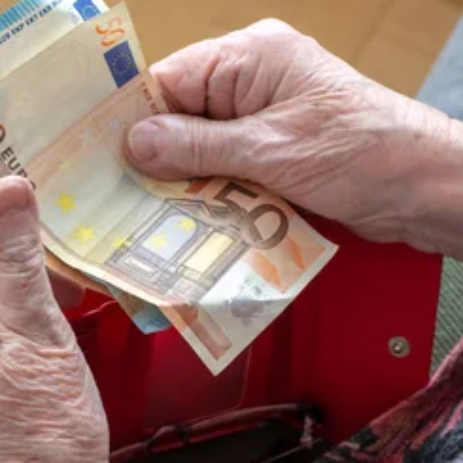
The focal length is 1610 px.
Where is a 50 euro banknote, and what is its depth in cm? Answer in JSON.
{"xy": [131, 210], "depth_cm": 63.9}
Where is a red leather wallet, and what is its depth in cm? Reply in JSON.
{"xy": [280, 369], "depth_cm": 68.4}
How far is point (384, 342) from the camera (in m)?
0.66
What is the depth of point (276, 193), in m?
0.65
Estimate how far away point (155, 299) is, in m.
0.61
